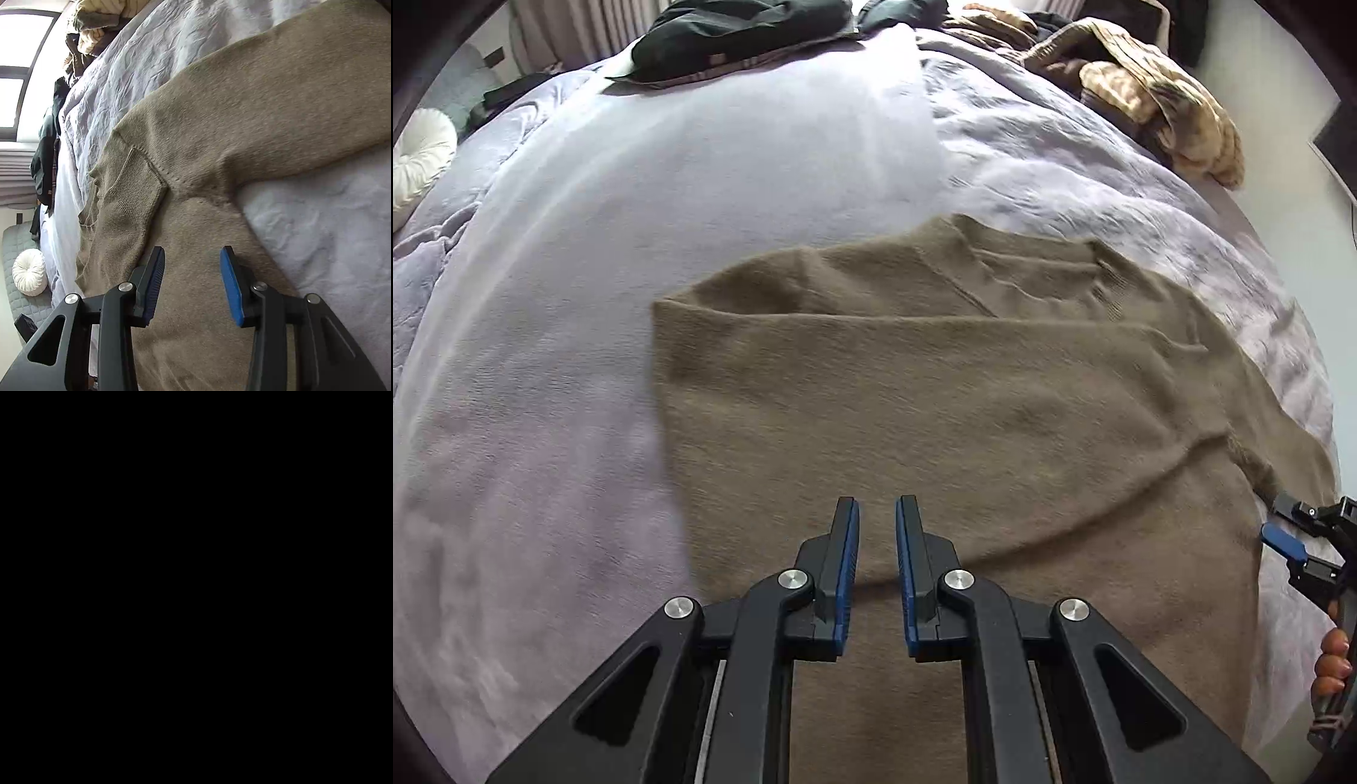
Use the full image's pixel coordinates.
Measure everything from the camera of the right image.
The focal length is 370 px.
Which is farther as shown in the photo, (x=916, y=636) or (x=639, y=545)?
(x=639, y=545)

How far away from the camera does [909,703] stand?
5.25 inches

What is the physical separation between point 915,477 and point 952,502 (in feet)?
0.07

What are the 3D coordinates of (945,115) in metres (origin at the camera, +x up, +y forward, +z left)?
(0.314, 0.301, -0.072)

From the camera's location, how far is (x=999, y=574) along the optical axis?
0.16 m

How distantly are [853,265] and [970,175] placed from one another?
154 mm

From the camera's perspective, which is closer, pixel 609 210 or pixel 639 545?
pixel 639 545

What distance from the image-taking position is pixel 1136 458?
0.614 feet

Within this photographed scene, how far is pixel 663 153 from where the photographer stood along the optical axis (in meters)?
0.21

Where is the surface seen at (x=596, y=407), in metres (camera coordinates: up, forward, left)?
(0.002, 0.158, 0.152)

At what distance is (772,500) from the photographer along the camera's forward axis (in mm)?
160

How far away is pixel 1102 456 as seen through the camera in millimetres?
183

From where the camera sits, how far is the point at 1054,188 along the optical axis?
0.864ft

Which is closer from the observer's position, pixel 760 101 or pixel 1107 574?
pixel 1107 574

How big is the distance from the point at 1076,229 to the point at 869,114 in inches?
8.54

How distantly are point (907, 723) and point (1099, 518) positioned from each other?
5.77 inches

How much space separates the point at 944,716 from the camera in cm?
13.3
